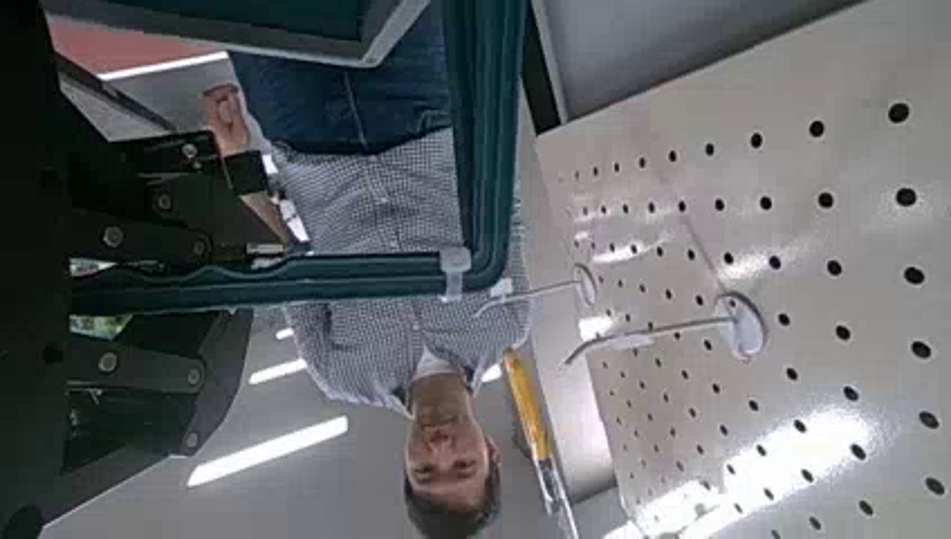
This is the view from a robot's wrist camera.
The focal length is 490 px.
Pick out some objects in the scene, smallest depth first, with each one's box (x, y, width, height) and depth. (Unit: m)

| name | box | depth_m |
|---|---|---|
| white pegboard | [538, 0, 413, 539] | 0.202 |
| white pegboard hook | [563, 292, 202, 76] | 0.261 |
| yellow tool | [505, 350, 74, 189] | 0.403 |

